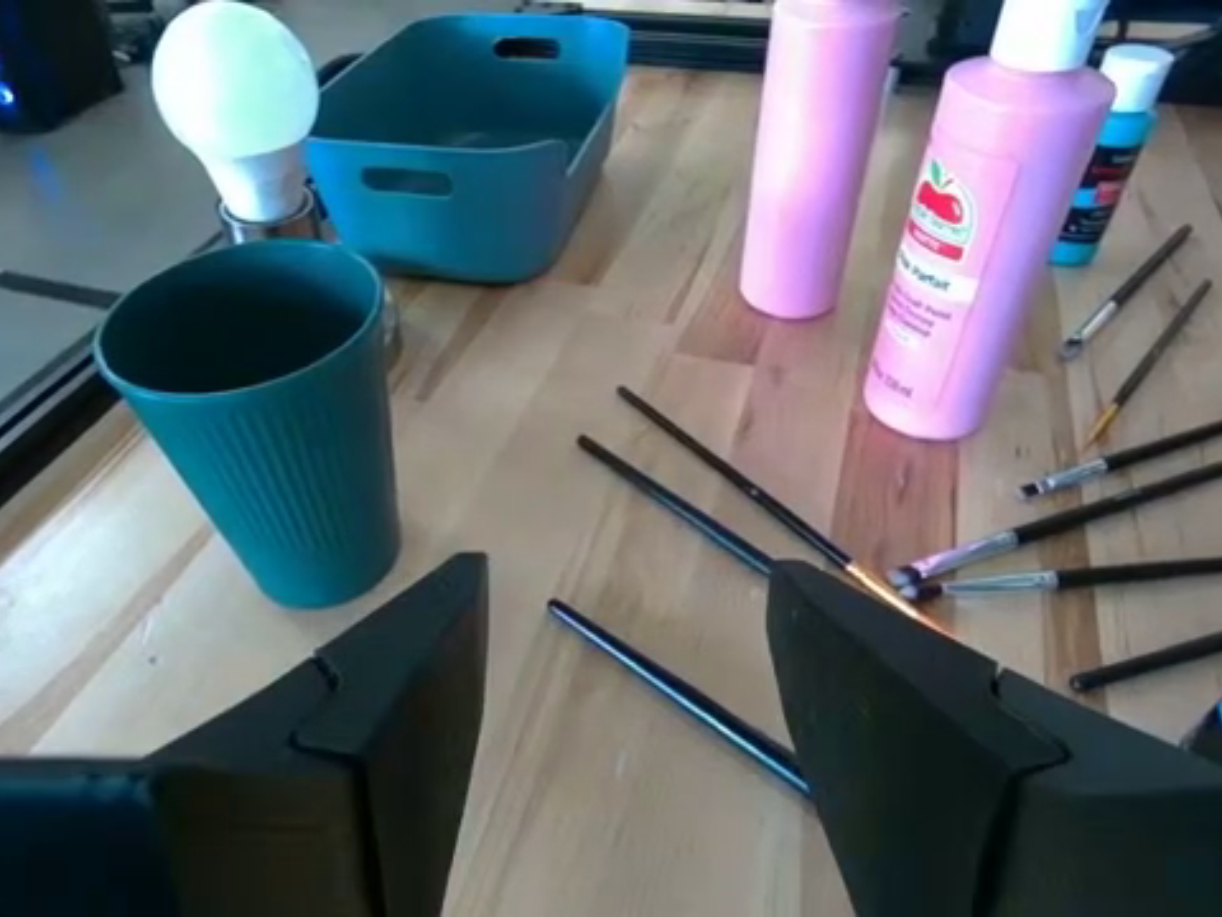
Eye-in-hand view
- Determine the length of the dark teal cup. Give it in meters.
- approx. 0.114 metres
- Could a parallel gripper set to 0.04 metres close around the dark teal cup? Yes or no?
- no
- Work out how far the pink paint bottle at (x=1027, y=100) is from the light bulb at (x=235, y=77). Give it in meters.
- approx. 0.260 metres
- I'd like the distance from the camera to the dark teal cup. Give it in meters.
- approx. 0.276 metres
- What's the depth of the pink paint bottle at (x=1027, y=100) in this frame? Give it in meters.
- approx. 0.244 metres
